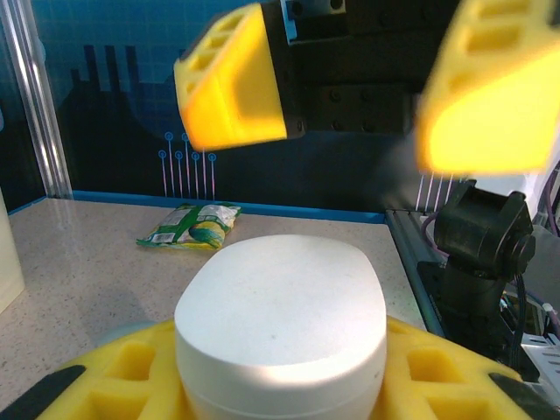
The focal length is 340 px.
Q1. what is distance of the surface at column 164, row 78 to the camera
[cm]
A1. 66.0 centimetres

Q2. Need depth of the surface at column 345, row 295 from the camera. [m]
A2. 0.063 metres

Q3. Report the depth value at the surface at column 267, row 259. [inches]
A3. 3.0 inches

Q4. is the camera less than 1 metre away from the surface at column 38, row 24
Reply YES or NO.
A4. YES

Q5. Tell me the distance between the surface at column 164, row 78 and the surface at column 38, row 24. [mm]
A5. 262 millimetres

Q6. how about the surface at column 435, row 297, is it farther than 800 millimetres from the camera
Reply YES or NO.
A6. NO

